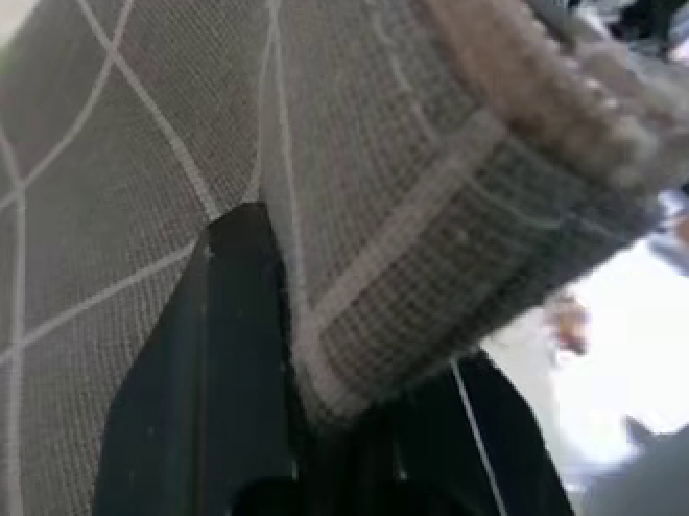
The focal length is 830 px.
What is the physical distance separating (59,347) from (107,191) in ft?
0.087

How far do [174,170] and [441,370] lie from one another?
0.201 ft

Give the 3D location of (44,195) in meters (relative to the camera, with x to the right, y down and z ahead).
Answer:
(-0.053, -0.011, 0.139)

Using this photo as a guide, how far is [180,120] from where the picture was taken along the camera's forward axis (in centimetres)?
11.6

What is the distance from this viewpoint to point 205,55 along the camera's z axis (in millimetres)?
114

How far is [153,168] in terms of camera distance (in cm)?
11.9

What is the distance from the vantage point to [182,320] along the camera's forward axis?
0.221 feet

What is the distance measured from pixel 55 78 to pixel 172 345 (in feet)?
0.329

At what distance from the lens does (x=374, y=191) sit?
6.0cm

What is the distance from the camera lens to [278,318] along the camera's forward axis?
0.068 meters

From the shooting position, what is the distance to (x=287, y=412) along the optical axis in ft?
0.201

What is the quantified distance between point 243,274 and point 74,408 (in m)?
0.042

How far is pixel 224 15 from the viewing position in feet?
0.361

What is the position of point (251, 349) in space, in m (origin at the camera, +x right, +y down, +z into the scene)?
(-0.007, 0.007, 0.064)

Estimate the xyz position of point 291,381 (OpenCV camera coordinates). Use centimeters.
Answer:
(-0.4, 0.9, 6.4)

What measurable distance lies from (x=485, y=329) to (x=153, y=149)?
0.236 ft

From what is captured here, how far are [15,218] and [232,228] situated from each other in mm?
84

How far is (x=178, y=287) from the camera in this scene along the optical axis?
0.236 feet
